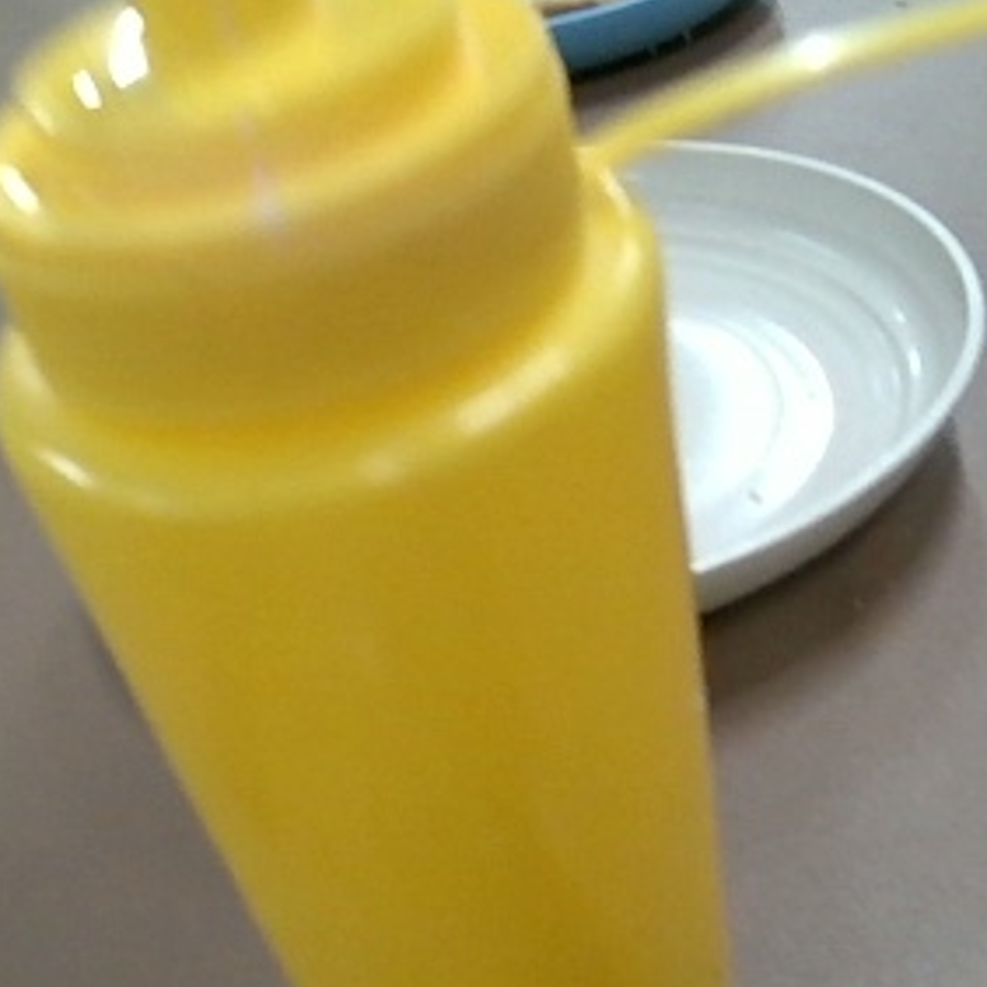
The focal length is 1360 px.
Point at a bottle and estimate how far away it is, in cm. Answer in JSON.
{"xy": [334, 393], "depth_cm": 7.7}
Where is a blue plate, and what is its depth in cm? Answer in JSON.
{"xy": [645, 15], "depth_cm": 45.5}
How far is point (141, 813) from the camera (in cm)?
25.2
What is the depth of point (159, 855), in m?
0.243
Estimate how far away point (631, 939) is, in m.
0.120
